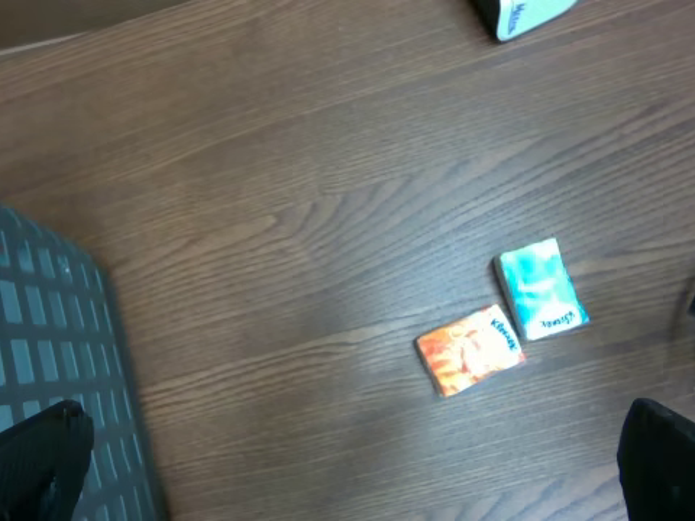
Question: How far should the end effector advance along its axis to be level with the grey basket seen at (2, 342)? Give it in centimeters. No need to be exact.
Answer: 14

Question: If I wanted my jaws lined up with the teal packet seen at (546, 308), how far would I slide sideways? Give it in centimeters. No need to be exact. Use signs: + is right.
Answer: 16

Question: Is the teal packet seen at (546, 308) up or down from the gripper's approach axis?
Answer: down

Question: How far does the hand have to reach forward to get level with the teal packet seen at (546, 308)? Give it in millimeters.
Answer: 250

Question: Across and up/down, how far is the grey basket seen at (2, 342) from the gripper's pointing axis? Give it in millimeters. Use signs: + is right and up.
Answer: [-185, -80]

